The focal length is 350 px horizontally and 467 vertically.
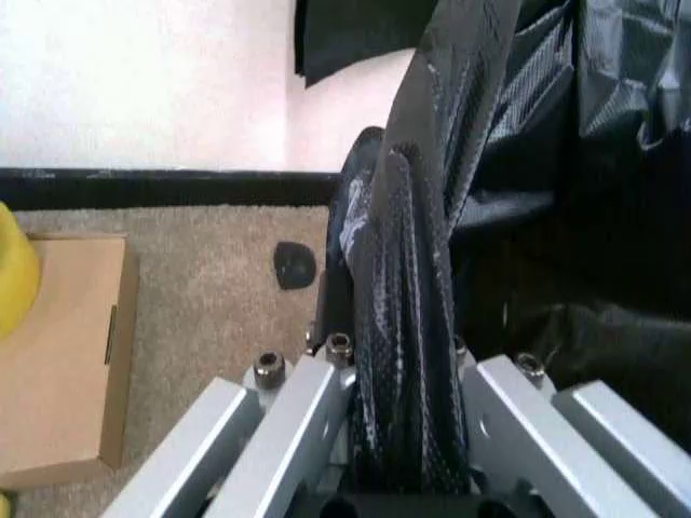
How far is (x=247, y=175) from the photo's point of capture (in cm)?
49.4

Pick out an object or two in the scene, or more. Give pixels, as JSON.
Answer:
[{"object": "bag", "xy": [605, 130]}]

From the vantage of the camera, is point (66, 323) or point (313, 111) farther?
point (313, 111)

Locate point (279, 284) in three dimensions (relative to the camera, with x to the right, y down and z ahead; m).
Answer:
(-0.089, 0.025, 0.490)

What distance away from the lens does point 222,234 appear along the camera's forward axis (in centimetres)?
50.0

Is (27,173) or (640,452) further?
(27,173)

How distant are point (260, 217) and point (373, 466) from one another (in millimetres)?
465

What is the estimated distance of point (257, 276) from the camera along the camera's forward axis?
0.488 metres

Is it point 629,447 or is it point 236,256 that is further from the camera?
point 236,256

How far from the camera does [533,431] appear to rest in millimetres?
66

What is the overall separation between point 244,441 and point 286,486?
0.023 m

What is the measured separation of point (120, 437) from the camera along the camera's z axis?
0.360 meters

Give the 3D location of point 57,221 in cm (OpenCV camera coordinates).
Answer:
(-36.7, -3.7, 44.6)

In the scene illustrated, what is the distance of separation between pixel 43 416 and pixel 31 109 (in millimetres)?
237

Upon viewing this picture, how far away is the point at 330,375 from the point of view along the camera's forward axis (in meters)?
0.084

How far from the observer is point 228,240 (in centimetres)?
49.9

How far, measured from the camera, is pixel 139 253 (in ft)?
1.504

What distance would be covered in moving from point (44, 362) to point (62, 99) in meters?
0.202
